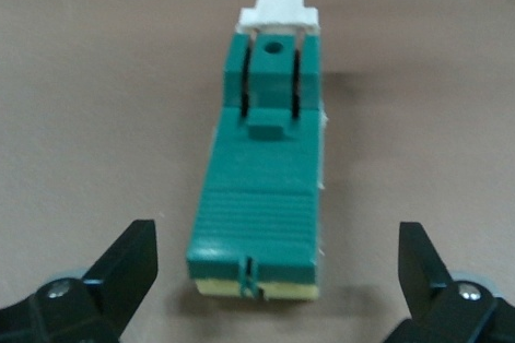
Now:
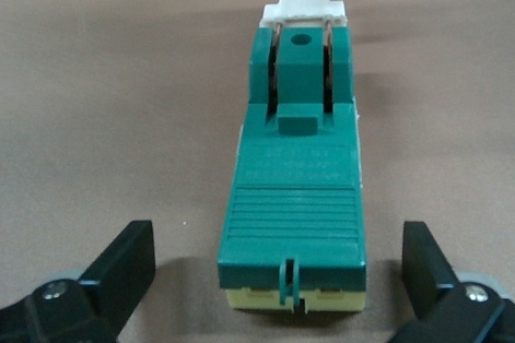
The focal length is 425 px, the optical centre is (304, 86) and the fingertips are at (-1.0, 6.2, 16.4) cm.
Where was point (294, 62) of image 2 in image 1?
[266, 71]
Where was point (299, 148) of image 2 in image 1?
[265, 153]
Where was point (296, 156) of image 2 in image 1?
[262, 161]
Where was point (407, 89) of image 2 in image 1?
[375, 90]
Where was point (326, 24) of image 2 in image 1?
[299, 32]
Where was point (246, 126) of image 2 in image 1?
[219, 129]
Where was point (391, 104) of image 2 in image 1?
[359, 105]
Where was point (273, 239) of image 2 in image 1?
[235, 238]
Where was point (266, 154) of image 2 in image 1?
[235, 158]
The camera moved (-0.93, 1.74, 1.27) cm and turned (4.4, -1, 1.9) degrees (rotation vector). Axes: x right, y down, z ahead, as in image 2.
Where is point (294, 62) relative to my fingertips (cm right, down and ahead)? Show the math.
Same point in image 1: (266, 71)
Lens distortion: small
Without the rotation = (266, 71) rotated by (-4.4, 1, -1.9) degrees = (274, 105)
Shift in y = 105 − 62 = 43 px
Pixels from centre = 105 − 86 = 19 px
Depth = (focal length × move down − pixels from centre × move ahead) ÷ shift = (425 × 1.74 − 19 × 1.27) ÷ 43 = (739.5 − 24.13) ÷ 43 = 715.37 ÷ 43 = 16.6 cm
Right of the camera = (x − centre x) × depth ÷ focal length = (294 − 304) × 16.6 ÷ 425 = -0.4 cm
Down from the camera = (y − centre y) × depth ÷ focal length = (62 − 86) × 16.6 ÷ 425 = -0.9 cm
Offset = (right, down, depth) − fingertips = (-0.4, -0.9, 16.6) − (-1.0, 6.2, 16.4) = (0.6, -7.1, 0.2) cm
Would the fingertips close on that exact spot? no
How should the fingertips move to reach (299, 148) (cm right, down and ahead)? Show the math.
Same point in image 1: (265, 153)
Lens distortion: small
Without the rotation = (265, 153) rotated by (-4.4, 1, -1.9) degrees = (275, 188)
Shift in y = 188 − 148 = 40 px
Pixels from centre = 188 − 86 = 102 px
Depth = (focal length × move down − pixels from centre × move ahead) ÷ shift = (425 × 1.74 − 102 × 1.27) ÷ 40 = (739.5 − 129.54) ÷ 40 = 609.96 ÷ 40 = 15.2 cm
Right of the camera = (x − centre x) × depth ÷ focal length = (299 − 304) × 15.2 ÷ 425 = -0.2 cm
Down from the camera = (y − centre y) × depth ÷ focal length = (148 − 86) × 15.2 ÷ 425 = 2.2 cm
Offset = (right, down, depth) − fingertips = (-0.2, 2.2, 15.2) − (-1.0, 6.2, 16.4) = (0.8, -4.0, -1.2) cm
Would the fingertips close on that exact spot? no
